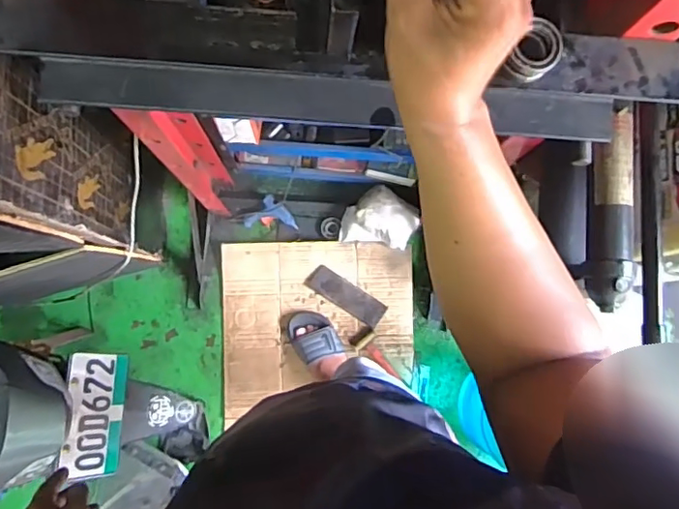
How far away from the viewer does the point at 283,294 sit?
4.904 ft

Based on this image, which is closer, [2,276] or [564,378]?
[564,378]

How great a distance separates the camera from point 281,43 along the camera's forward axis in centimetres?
47.0

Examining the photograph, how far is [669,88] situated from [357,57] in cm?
27.0

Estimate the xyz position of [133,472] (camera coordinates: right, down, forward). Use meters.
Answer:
(-0.501, 0.532, 1.367)

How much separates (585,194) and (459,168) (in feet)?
1.436

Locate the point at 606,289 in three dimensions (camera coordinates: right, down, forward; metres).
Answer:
(0.334, 0.044, 0.700)

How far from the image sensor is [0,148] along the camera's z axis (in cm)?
68.1

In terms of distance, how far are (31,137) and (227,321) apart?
812mm

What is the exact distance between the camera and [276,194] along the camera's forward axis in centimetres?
149.0

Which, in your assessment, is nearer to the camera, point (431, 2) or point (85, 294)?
point (431, 2)

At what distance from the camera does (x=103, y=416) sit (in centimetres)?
108.3

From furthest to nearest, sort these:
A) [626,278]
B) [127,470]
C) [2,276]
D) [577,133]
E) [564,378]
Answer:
[127,470] → [2,276] → [626,278] → [577,133] → [564,378]

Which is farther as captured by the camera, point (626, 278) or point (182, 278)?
point (182, 278)

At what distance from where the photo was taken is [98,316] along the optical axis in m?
1.474

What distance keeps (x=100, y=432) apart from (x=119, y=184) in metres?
0.486

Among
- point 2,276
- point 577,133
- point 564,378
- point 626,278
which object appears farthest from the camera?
point 2,276

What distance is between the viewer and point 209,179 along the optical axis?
1.414m

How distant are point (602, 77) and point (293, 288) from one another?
110.6 cm

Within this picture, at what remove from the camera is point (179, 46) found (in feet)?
1.517

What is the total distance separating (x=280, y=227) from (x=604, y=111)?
3.299 feet

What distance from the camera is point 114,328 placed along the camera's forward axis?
1471mm

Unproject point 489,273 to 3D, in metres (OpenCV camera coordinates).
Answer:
(0.108, 0.013, 0.400)
